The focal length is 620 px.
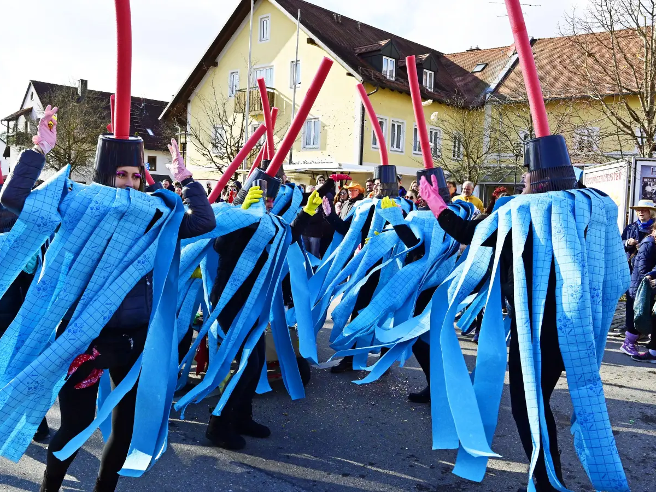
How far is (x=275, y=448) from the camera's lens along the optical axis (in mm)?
3578

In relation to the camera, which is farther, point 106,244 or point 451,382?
point 451,382

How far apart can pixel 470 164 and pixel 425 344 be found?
17.8 m

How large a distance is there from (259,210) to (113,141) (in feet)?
4.00

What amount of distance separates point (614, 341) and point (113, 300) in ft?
19.3

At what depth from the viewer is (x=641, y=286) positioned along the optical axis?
19.7 feet

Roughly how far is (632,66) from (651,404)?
39.9ft

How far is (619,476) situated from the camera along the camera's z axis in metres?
2.51

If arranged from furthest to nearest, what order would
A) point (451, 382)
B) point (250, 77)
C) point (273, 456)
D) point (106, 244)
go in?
point (250, 77) > point (273, 456) > point (451, 382) > point (106, 244)

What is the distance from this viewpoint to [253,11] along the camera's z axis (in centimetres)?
2451

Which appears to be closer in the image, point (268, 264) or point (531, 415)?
point (531, 415)

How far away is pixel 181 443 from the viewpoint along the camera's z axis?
3587 millimetres

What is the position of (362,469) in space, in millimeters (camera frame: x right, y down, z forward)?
(185, 1212, 3358)

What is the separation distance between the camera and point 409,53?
87.8 ft

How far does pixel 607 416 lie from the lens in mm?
2557

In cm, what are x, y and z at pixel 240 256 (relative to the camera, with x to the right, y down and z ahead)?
(-51, 6, 358)

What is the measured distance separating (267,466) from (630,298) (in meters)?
4.51

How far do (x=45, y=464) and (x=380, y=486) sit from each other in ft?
5.81

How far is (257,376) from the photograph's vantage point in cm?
374

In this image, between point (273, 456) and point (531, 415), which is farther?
point (273, 456)

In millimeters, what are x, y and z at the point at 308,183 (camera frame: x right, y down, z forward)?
(-742, -2358, 23426)

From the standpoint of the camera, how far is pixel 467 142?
21.1 meters

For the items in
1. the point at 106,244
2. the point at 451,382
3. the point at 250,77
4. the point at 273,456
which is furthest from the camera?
the point at 250,77
